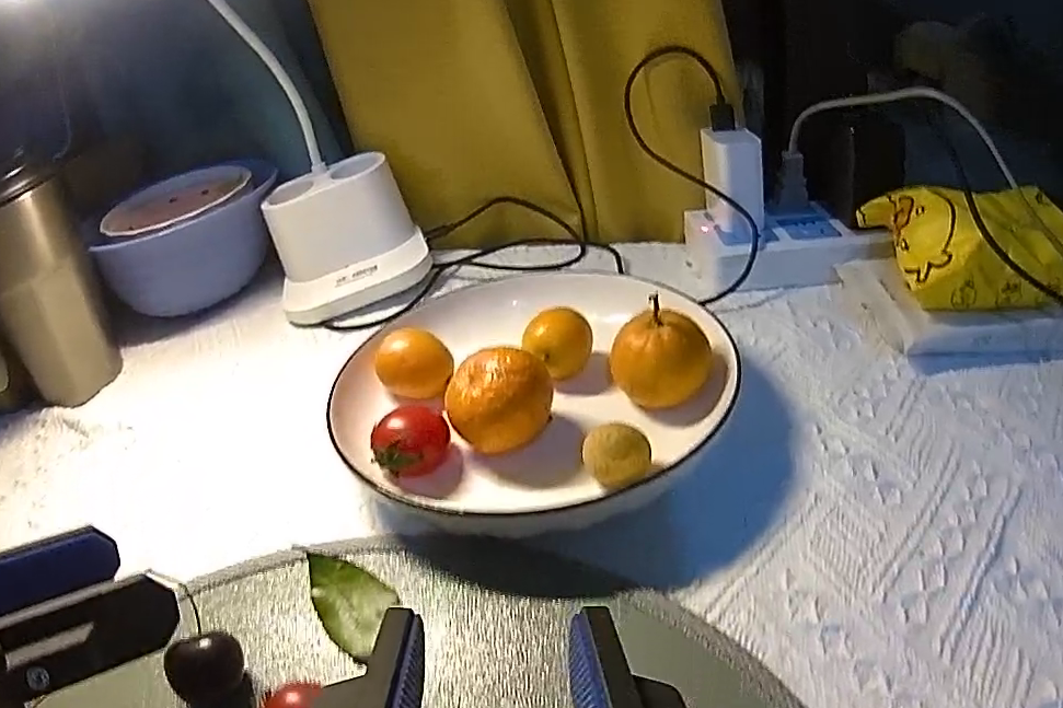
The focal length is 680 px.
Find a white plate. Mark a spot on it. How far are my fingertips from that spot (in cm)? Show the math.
Where the fingertips would meet: pixel (501, 636), depth ~ 12.9 cm
White plate: pixel (459, 318), depth ~ 34.8 cm
Forward = object depth - fingertip depth = 34.8 - 12.9 = 21.9 cm
Right of the fingertips ~ -2.0 cm
Down from the fingertips ~ -10.5 cm
Distance = sqrt(forward**2 + right**2 + down**2) = sqrt(21.9**2 + (-2.0)**2 + (-10.5)**2) = 24.4 cm
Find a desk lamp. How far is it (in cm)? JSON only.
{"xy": [349, 245], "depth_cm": 43.1}
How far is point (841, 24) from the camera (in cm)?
34.0
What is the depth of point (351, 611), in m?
0.23
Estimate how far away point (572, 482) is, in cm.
26.2
